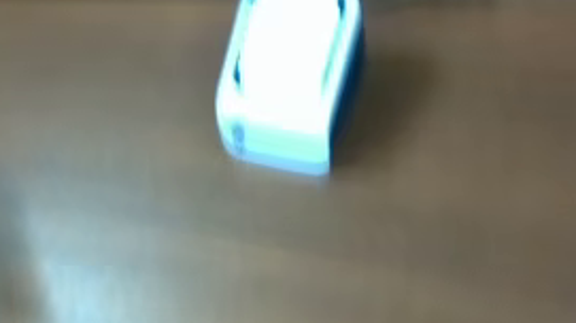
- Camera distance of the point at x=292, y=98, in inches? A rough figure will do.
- ~20 inches
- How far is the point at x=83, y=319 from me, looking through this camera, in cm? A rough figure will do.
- ~53 centimetres
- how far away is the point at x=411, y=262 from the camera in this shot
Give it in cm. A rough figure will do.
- ~51 centimetres
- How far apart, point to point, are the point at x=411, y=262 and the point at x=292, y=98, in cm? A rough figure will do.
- ~14 centimetres
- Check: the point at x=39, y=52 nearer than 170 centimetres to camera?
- yes
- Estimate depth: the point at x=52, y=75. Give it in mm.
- ~671 millimetres
